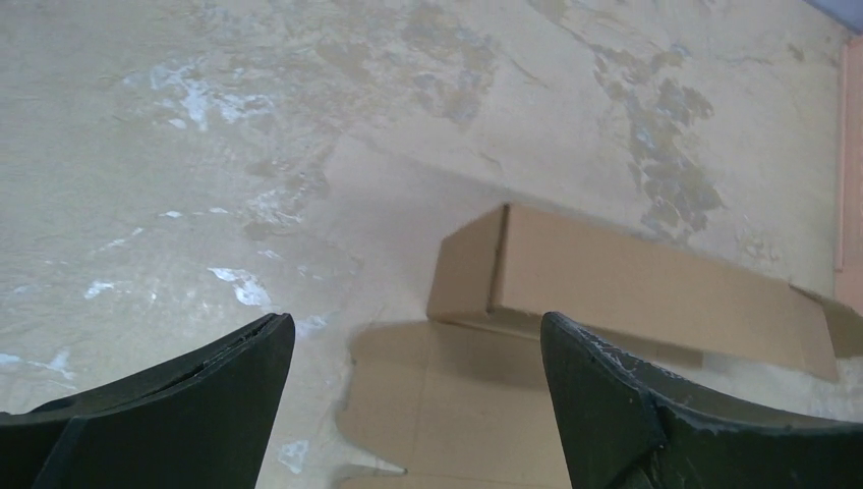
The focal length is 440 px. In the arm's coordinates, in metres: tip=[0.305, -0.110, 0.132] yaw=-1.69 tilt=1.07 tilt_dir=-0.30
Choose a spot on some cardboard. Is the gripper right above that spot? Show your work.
Cardboard: pixel (531, 262)
Spot straight below the gripper: (358, 329)
Gap right in the picture ≈ 0.058 m
Gap up in the picture ≈ 0.028 m
Picture right, in the arm's axes = (cos(yaw), sin(yaw)) = (cos(-1.69), sin(-1.69)) = (-0.119, -0.993)
Picture up, in the arm's axes = (-sin(yaw), cos(yaw)) = (0.993, -0.119)
Move = gap right × picture right + gap up × picture up = 0.058 × (-0.119, -0.993) + 0.028 × (0.993, -0.119) = (0.021, -0.061) m
Target = tip + move = (0.305, -0.110) + (0.021, -0.061) = (0.326, -0.171) m
Length of the move = √(0.021² + (-0.061)²) = 0.065 m
Lined up (within 0.02 m)? 0.065 ≥ 0.02, so no
